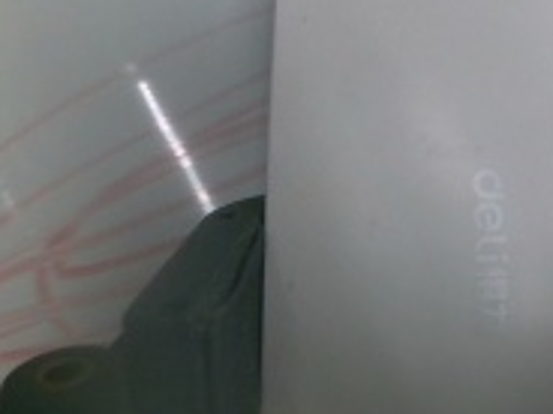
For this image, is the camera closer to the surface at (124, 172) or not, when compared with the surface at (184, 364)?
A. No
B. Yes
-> A. No
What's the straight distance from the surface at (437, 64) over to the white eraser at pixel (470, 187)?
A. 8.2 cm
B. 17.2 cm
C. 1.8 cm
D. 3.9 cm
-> C. 1.8 cm
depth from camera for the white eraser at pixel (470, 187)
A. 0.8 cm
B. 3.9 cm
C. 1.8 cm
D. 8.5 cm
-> D. 8.5 cm
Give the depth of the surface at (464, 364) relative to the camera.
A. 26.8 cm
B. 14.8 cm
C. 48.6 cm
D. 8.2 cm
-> D. 8.2 cm
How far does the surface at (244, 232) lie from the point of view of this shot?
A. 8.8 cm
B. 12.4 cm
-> A. 8.8 cm
